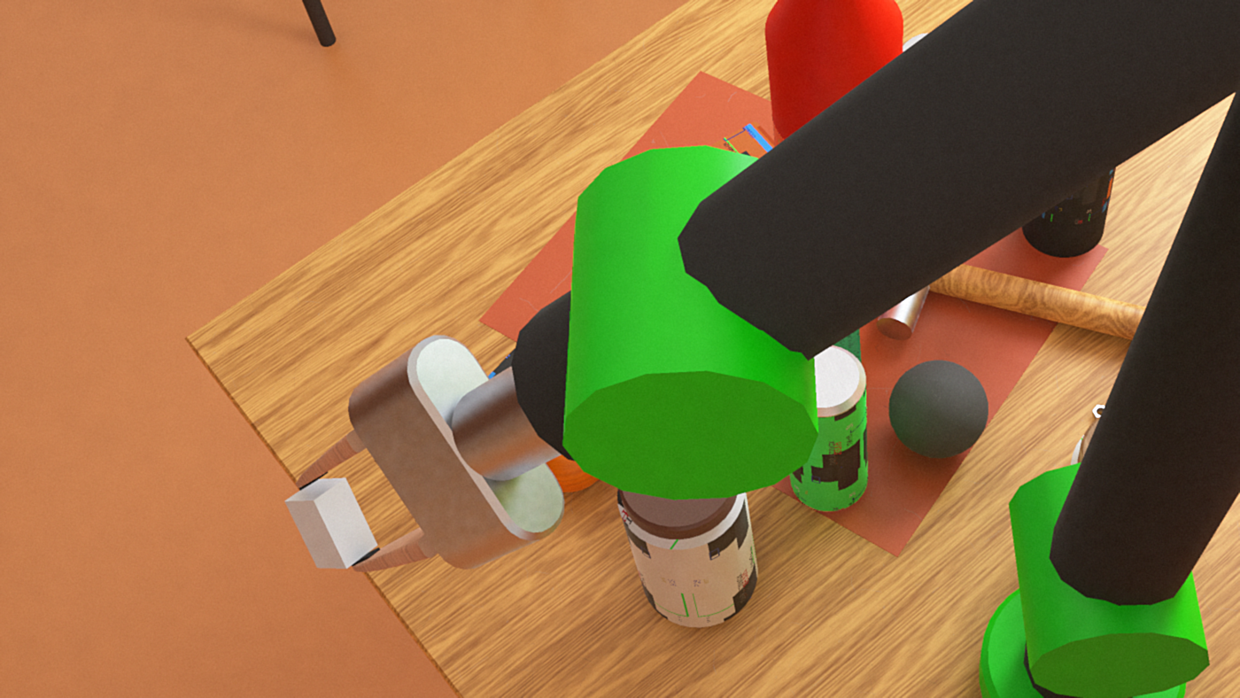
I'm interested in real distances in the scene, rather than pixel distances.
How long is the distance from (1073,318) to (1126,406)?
427 millimetres

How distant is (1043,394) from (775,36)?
32.2 centimetres

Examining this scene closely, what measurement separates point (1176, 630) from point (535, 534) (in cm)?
33.9

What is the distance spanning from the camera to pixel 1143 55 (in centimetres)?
44.6

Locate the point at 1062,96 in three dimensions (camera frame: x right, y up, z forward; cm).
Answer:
(13.2, 7.6, 45.9)

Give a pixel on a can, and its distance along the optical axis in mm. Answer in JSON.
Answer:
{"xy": [838, 437], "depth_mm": 965}

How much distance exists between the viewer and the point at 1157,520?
0.71 m

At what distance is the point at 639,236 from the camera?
552 millimetres

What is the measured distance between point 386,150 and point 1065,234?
1.48m

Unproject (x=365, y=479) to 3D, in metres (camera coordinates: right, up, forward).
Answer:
(-0.186, -0.095, 1.119)

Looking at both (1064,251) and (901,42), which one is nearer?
(901,42)

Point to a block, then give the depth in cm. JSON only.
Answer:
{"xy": [331, 523], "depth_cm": 79.0}

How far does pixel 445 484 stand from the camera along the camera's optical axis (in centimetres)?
69.1

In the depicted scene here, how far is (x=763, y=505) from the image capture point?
1061 millimetres

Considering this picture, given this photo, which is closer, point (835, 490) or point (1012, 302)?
point (835, 490)

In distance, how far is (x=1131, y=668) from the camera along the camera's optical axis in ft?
2.67

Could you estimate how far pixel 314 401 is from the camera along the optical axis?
1.16 m

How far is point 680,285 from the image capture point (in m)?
0.54

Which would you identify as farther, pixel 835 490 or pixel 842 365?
pixel 835 490
